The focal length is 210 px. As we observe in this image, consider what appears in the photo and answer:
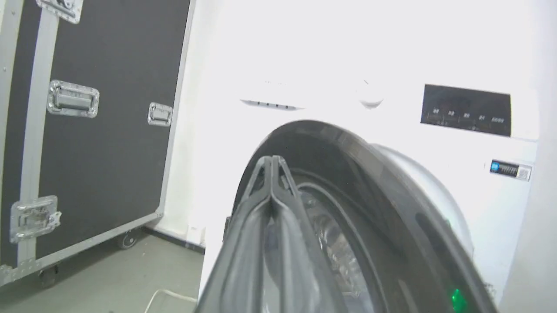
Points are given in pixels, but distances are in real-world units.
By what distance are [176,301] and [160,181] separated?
0.59 meters

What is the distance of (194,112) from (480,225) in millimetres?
1171

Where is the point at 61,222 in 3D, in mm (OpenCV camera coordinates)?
(-763, 251, 716)

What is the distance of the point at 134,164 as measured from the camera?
0.97m

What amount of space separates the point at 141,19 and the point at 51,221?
2.714 feet

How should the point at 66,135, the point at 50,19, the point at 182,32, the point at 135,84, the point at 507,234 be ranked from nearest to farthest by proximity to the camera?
the point at 507,234
the point at 50,19
the point at 66,135
the point at 135,84
the point at 182,32

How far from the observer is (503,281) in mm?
355

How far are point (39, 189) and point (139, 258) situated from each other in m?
0.58

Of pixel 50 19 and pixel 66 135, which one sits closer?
pixel 50 19

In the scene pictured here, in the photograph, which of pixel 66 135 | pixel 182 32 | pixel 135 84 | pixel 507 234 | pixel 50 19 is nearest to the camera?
pixel 507 234

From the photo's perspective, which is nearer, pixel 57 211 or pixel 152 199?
pixel 57 211

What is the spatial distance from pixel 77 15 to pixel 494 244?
4.035ft

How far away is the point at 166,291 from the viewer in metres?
0.84

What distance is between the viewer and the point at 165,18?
0.96m

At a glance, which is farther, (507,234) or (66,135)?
(66,135)

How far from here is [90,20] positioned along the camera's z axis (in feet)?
2.23

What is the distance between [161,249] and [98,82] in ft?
2.86

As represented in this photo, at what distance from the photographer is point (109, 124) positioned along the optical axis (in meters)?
0.82

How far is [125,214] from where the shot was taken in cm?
97.6

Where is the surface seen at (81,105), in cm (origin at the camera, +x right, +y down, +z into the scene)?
(-67.7, -15.9, 71.2)

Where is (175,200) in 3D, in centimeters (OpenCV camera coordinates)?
(-57.3, 27.9, 119.6)

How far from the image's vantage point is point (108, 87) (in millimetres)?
788

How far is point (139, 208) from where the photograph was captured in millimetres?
1050
